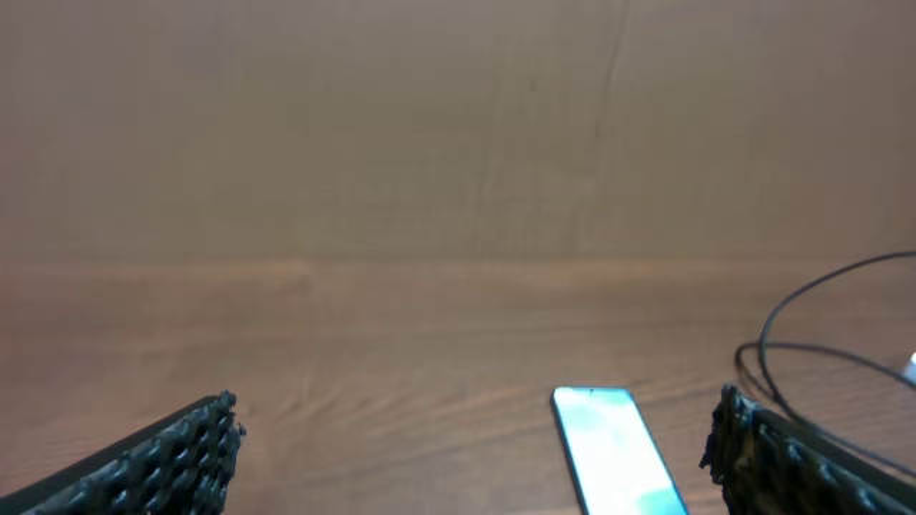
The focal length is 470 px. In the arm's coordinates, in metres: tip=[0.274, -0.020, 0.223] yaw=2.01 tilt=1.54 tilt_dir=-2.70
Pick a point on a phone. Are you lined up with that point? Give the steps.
Phone: pixel (624, 484)
Going straight down, the gripper lands: below the image
Offset right in the image ≈ 0.148 m
Offset up in the image ≈ 0.159 m
Image right, in the arm's axes = (cos(yaw), sin(yaw)) = (cos(2.01), sin(2.01)) = (-0.425, 0.905)
Image up, in the arm's axes = (-sin(yaw), cos(yaw)) = (-0.905, -0.425)
Move = offset right × image right + offset up × image up = 0.148 × (-0.425, 0.905) + 0.159 × (-0.905, -0.425) = (-0.207, 0.066) m
New position = tip + move = (0.274, -0.020) + (-0.207, 0.066) = (0.067, 0.046) m
Distance to move = √((-0.207)² + 0.066²) = 0.217 m
Lined up (within 0.02 m)? 0.217 ≥ 0.02, so no
